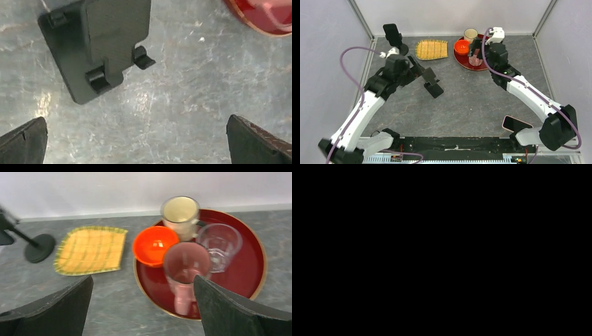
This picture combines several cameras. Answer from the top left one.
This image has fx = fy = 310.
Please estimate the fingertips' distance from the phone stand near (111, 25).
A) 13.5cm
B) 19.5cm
A
